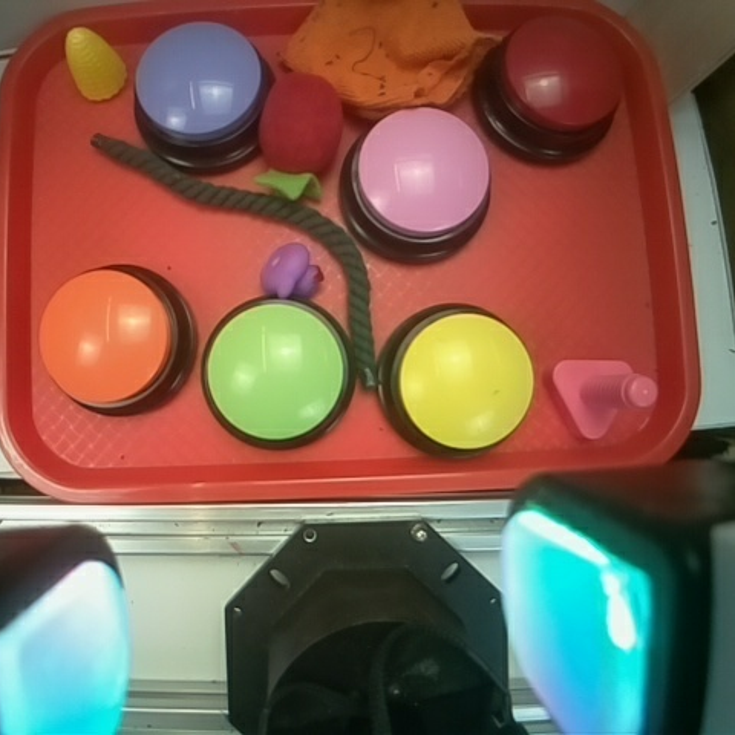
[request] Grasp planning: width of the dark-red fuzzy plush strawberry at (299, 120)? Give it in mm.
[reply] Just about 43 mm.
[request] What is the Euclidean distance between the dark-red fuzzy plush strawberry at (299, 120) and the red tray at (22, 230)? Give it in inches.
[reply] Roughly 6.9 in in a straight line.
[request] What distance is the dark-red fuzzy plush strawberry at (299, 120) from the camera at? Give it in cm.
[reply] Somewhere near 25.9 cm.
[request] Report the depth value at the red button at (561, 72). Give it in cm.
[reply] It's 26.6 cm away.
